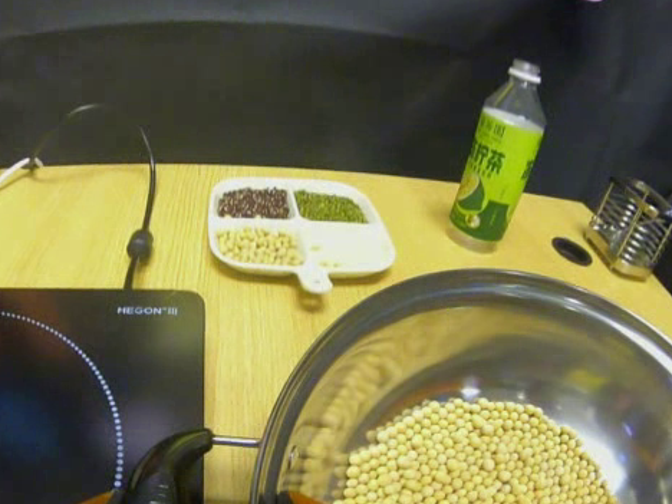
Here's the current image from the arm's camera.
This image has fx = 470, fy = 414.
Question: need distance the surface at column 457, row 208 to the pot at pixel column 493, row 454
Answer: around 24.8 cm

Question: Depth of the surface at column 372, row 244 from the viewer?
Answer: around 36.5 cm

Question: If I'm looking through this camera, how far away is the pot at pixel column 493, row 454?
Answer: around 23.6 cm

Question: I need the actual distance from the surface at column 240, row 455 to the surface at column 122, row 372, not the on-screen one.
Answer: around 7.4 cm

